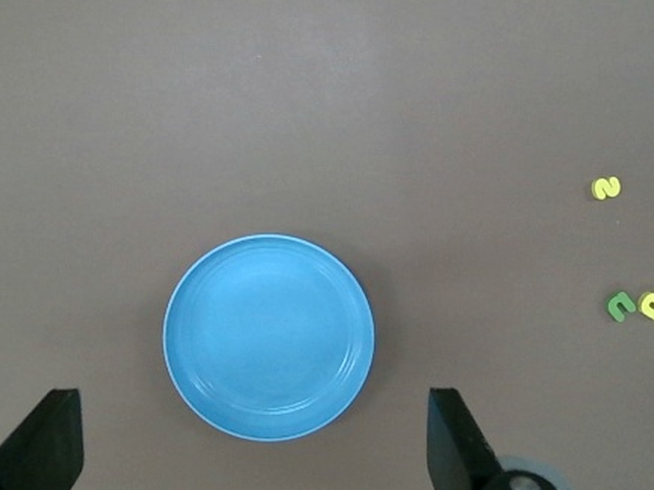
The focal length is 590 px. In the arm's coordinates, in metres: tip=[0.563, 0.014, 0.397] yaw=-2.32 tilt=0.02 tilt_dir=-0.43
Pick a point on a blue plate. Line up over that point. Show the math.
Blue plate: pixel (268, 336)
Going straight down, the gripper lands at: (286, 215)
Offset right in the picture ≈ -0.019 m
Offset up in the picture ≈ -0.116 m
Picture right, in the arm's axes = (cos(yaw), sin(yaw)) = (cos(-2.32), sin(-2.32)) = (-0.681, -0.732)
Picture up, in the arm's axes = (-sin(yaw), cos(yaw)) = (0.732, -0.681)
Move = offset right × picture right + offset up × picture up = -0.019 × (-0.681, -0.732) + (-0.116) × (0.732, -0.681) = (-0.072, 0.093) m
Target = tip + move = (0.563, 0.014) + (-0.072, 0.093) = (0.491, 0.107) m
Length of the move = √((-0.072)² + 0.093²) = 0.118 m
Already lined up (within 0.02 m)? 0.118 ≥ 0.02, so no
